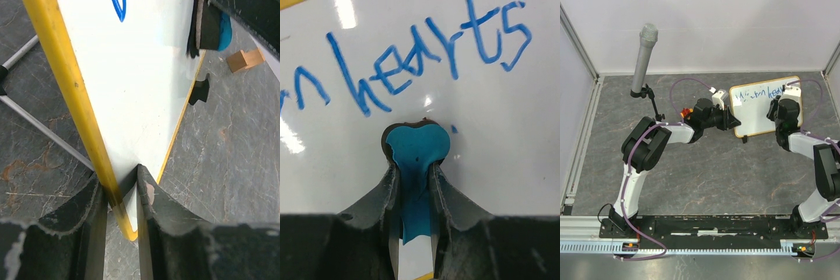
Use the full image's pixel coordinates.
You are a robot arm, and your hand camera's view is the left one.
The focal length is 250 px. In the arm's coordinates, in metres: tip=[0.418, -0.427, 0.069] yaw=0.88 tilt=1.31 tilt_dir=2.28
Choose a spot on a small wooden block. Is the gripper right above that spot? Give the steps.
Small wooden block: at (245, 59)
Where the gripper would land: (121, 172)
Gap right in the image ≈ 0.241 m
Gap up in the image ≈ 0.212 m
Image right, in the arm's axes = (cos(yaw), sin(yaw)) = (cos(0.88), sin(0.88)) = (0.637, 0.771)
Image up, in the arm's axes = (-sin(yaw), cos(yaw)) = (-0.771, 0.637)
Move = gap right * image right + gap up * image up = 0.241 * (0.637, 0.771) + 0.212 * (-0.771, 0.637) = (-0.010, 0.321) m
Target = tip + move = (0.418, -0.427) + (-0.010, 0.321) = (0.408, -0.106) m
Length of the move = sqrt((-0.010)^2 + 0.321^2) = 0.321 m
Lined up (within 0.02 m)? 0.321 >= 0.02, so no
